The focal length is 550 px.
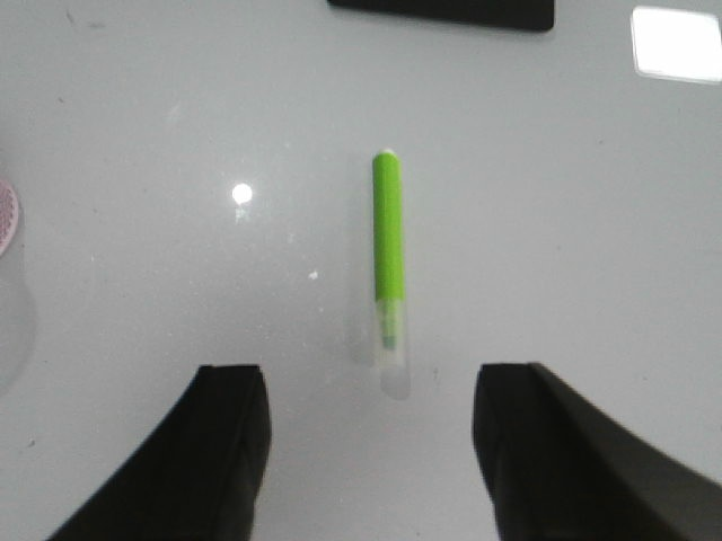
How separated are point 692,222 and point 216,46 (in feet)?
1.061

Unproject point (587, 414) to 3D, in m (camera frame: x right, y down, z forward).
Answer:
(0.037, 0.025, 0.090)

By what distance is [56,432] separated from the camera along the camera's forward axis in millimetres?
277

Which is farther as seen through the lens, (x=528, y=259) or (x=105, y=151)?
(x=105, y=151)

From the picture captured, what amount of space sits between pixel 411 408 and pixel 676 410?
5.31 inches

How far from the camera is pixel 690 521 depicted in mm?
65

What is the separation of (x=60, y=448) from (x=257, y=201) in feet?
0.537

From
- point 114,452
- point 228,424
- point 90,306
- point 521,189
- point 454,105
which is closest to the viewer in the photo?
point 228,424

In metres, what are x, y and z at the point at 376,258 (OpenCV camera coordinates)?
(0.011, 0.001, 0.311)

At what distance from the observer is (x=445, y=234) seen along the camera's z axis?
32.5 centimetres

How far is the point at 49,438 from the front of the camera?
275 mm

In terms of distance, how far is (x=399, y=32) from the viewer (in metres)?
0.392

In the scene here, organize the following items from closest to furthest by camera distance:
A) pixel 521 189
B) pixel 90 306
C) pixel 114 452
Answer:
pixel 114 452 → pixel 90 306 → pixel 521 189

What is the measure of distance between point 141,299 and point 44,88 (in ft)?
0.552

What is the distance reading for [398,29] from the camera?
0.392 m

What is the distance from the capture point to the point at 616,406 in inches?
11.26

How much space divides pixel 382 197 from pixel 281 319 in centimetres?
9.0

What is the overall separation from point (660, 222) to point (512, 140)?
99mm

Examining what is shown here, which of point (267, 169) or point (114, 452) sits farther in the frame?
point (267, 169)

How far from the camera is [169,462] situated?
3.23 inches

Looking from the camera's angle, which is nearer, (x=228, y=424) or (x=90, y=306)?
(x=228, y=424)

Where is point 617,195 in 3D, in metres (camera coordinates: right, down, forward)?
(0.157, -0.037, 0.338)

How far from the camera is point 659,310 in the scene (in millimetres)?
308
